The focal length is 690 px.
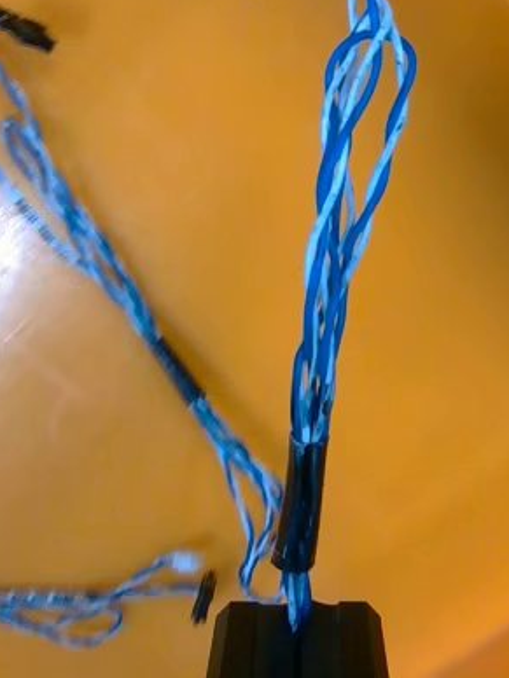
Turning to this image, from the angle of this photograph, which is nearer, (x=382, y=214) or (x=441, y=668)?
(x=382, y=214)

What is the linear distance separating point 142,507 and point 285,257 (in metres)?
0.086

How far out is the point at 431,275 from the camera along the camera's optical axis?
6.93 inches

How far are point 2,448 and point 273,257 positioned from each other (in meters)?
0.095

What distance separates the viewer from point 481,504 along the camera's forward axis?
201mm

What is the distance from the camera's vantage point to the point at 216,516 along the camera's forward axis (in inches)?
8.14

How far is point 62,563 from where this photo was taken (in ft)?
0.710

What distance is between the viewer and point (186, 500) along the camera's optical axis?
0.673 feet

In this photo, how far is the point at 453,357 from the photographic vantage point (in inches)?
7.26

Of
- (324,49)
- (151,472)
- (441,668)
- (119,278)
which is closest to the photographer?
(324,49)

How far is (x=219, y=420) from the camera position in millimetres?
190

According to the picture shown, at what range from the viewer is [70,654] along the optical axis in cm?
23.1

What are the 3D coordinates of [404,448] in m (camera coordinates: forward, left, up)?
(0.195, -0.043, -0.031)

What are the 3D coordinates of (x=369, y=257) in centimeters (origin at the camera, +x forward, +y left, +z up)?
(17.5, -3.0, 2.1)

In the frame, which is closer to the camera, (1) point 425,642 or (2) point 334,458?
(2) point 334,458

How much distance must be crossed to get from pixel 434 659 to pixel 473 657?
12mm

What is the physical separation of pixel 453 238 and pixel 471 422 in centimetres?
5.3

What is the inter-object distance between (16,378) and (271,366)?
0.228ft

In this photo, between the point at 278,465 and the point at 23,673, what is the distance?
11.5cm

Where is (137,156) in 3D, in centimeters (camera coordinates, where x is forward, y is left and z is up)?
(16.9, 2.9, 4.5)

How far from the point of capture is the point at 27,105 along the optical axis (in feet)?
0.542

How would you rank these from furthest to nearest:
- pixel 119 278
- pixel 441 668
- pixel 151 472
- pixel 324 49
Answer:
1. pixel 441 668
2. pixel 151 472
3. pixel 119 278
4. pixel 324 49

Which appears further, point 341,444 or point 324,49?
point 341,444
